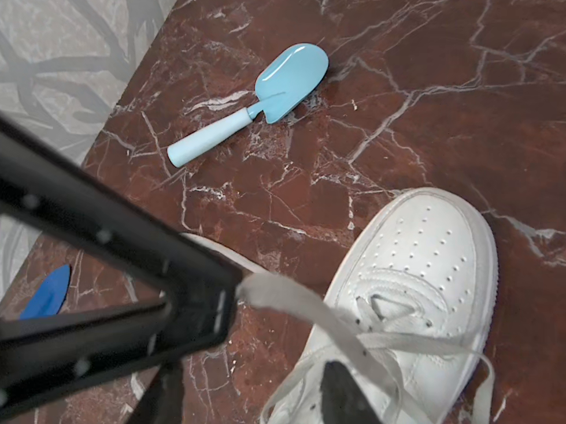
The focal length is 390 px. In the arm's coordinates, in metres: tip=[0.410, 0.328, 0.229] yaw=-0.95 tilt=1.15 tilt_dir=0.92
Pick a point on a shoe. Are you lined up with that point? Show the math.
Shoe: at (401, 319)
Where the gripper would land, going straight down: (398, 404)
Gap right in the image ≈ 0.009 m
Gap up in the image ≈ 0.037 m
Image right, in the arm's axes = (cos(yaw), sin(yaw)) = (cos(-0.95), sin(-0.95)) = (0.582, -0.813)
Image up, in the arm's axes = (-sin(yaw), cos(yaw)) = (0.813, 0.582)
Move = gap right · image right + gap up · image up = 0.009 · (0.582, -0.813) + 0.037 · (0.813, 0.582) = (0.035, 0.014) m
Goal = tip + move = (0.410, 0.328) + (0.035, 0.014) = (0.445, 0.342) m
Distance to move = √(0.035² + 0.014²) = 0.038 m
Lined up (within 0.02 m)? 0.038 ≥ 0.02, so no
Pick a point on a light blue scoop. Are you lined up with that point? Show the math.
Light blue scoop: at (293, 74)
Where the gripper would land, going straight down: (398, 404)
Gap right in the image ≈ -0.063 m
Gap up in the image ≈ 0.287 m
Image right, in the arm's axes = (cos(yaw), sin(yaw)) = (cos(-0.95), sin(-0.95)) = (0.582, -0.813)
Image up, in the arm's axes = (-sin(yaw), cos(yaw)) = (0.813, 0.582)
Move = gap right · image right + gap up · image up = -0.063 · (0.582, -0.813) + 0.287 · (0.813, 0.582) = (0.197, 0.218) m
Goal = tip + move = (0.410, 0.328) + (0.197, 0.218) = (0.607, 0.546) m
Distance to move = √(0.197² + 0.218²) = 0.294 m
Lined up (within 0.02 m)? 0.294 ≥ 0.02, so no
